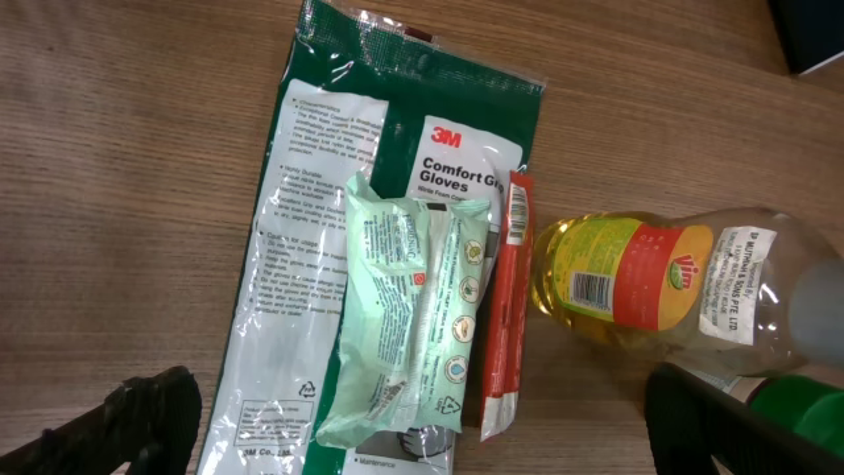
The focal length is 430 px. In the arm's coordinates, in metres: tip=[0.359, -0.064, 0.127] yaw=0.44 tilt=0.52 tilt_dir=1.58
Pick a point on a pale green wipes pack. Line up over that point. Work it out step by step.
Pale green wipes pack: pixel (417, 239)
Spot straight below the gripper: (369, 314)
Error right in the picture ≈ 0.021 m
Error up in the picture ≈ 0.034 m
Picture right, in the arm's axes = (cos(yaw), sin(yaw)) = (cos(0.44), sin(0.44)) = (0.905, 0.426)
Picture up, in the arm's axes = (-sin(yaw), cos(yaw)) = (-0.426, 0.905)
Move = error right × picture right + error up × picture up = 0.021 × (0.905, 0.426) + 0.034 × (-0.426, 0.905) = (0.005, 0.040) m
Target = tip + move = (0.359, -0.064) + (0.005, 0.040) = (0.364, -0.024) m
Length of the move = √(0.005² + 0.040²) = 0.040 m
Lined up before the move (within 0.02 m)? 0.040 ≥ 0.02, so no
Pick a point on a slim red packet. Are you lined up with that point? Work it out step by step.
Slim red packet: pixel (505, 337)
Spot straight below the gripper: (369, 314)
Error right in the picture ≈ 0.076 m
Error up in the picture ≈ -0.018 m
Picture right, in the arm's axes = (cos(yaw), sin(yaw)) = (cos(0.44), sin(0.44)) = (0.905, 0.426)
Picture up, in the arm's axes = (-sin(yaw), cos(yaw)) = (-0.426, 0.905)
Move = error right × picture right + error up × picture up = 0.076 × (0.905, 0.426) + (-0.018) × (-0.426, 0.905) = (0.076, 0.016) m
Target = tip + move = (0.359, -0.064) + (0.076, 0.016) = (0.435, -0.048) m
Length of the move = √(0.076² + 0.016²) = 0.078 m
Lined up (within 0.02 m)? 0.078 ≥ 0.02, so no
